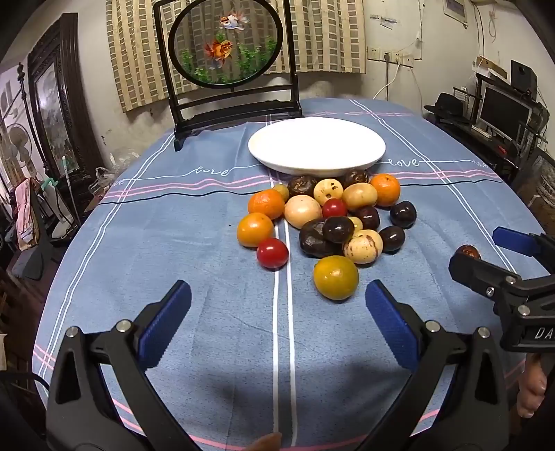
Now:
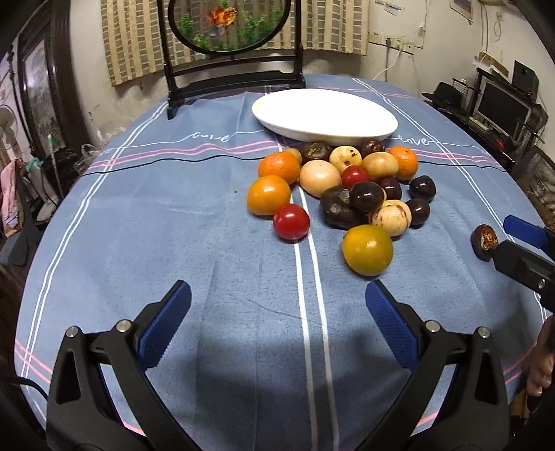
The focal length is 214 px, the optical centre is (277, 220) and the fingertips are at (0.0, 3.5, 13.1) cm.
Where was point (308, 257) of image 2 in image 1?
[284, 283]
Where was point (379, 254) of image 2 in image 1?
[342, 282]
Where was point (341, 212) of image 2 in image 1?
[315, 244]
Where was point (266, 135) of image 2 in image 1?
[261, 169]
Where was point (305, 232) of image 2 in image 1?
[285, 261]
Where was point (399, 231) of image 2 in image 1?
[368, 259]
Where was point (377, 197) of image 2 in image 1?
[345, 230]
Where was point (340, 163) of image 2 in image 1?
[322, 196]
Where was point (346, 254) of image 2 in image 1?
[316, 281]
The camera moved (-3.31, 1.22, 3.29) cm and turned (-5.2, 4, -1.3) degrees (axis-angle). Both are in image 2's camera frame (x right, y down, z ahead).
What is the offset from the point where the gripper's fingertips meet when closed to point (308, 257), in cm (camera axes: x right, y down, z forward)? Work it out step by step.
Same point in image 1: (284, 283)
Lens distortion: small
Corrected for the turn = (284, 283) rotated by (5.2, -4, 1.3) degrees = (268, 262)
Parallax in x = 268 - 308 = -40 px
Pixels from centre = 268 - 277 = -9 px
Depth = (focal length * move right - pixels from centre * move ahead) / parallax = (214 * (-3.31) - (-9) * 3.29) / (-40) = (-708.34 - (-29.61)) / (-40) = -678.73 / (-40) = 17.0 cm
Right of the camera = (x - centre x) * depth / focal length = (308 - 277) * 17.0 / 214 = 2.5 cm
Down from the camera = (y - centre y) * depth / focal length = (257 - 220) * 17.0 / 214 = 2.9 cm
Offset = (right, down, depth) - fingertips = (2.5, 2.9, 17.0) - (0.0, 3.5, 13.1) = (2.5, -0.6, 3.9) cm
Between the fingers? no
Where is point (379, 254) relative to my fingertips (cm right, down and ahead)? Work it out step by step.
Same point in image 1: (342, 282)
Lens distortion: too large to triangulate
Depth by eye: about 14.1 cm
Right of the camera: about 7.4 cm
Down from the camera: about 2.5 cm
Offset = (right, down, depth) - fingertips = (7.4, 2.5, 14.1) - (0.0, 3.5, 13.1) = (7.4, -1.0, 1.0) cm
Between the fingers? no
